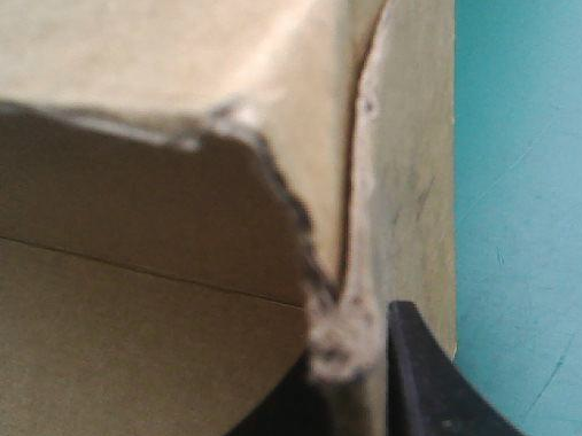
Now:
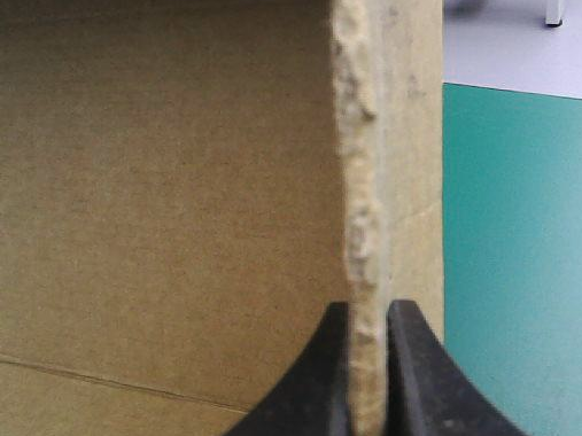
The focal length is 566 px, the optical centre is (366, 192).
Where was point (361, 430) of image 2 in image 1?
moved
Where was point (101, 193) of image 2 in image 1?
out of view
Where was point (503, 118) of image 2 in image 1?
out of view
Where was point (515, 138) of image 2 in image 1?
out of view
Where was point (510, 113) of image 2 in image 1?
out of view
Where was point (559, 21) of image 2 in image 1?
out of view
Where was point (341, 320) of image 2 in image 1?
on the gripper
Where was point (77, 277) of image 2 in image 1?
out of view
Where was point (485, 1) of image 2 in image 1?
out of view
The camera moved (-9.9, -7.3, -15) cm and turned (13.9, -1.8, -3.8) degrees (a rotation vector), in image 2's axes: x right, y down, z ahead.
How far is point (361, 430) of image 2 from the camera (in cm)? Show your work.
Same point in image 1: it moved, so can't triangulate
Estimated depth: about 9.3 cm
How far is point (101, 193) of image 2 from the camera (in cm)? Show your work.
Same point in image 1: out of view, so can't triangulate
Estimated depth: about 20.6 cm
